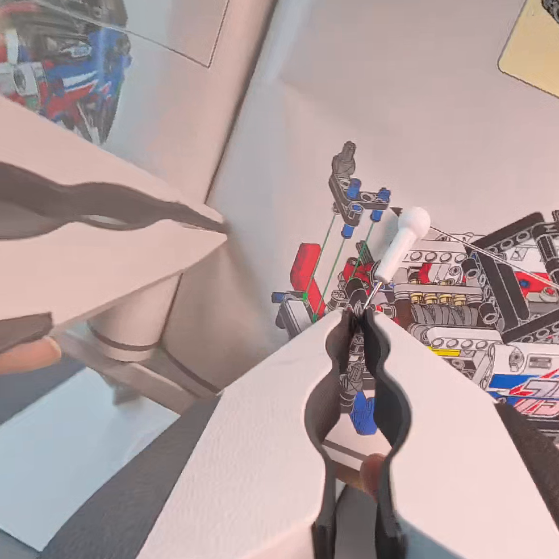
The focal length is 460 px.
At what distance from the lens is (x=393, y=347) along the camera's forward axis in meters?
0.107

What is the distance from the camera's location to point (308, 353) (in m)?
0.108

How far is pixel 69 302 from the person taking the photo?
0.120 metres

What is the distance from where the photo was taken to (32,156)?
0.130m

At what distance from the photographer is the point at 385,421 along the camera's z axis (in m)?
0.099

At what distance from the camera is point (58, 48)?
18.9cm

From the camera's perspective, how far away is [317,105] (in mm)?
148
